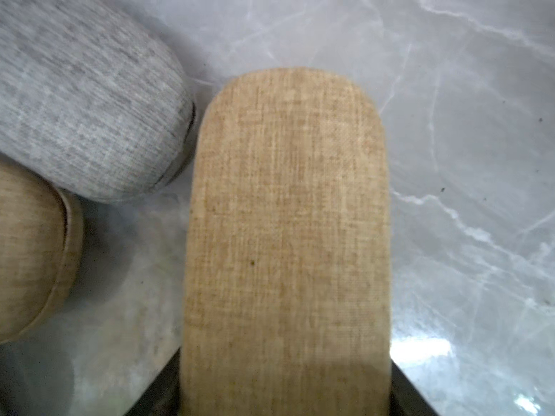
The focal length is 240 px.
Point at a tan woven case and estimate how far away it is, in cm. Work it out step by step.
Position in the image: (10, 223)
Edges: (10, 164), (10, 339)
Apparent span = 339 - 164 = 175 px
Real span: about 5.4 cm
Depth = focal length * real span / apparent span = 240 * 5.4 / 175 = 7.4 cm
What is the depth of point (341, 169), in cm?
6.5
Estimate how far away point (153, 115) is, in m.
0.076
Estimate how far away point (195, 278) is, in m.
0.062
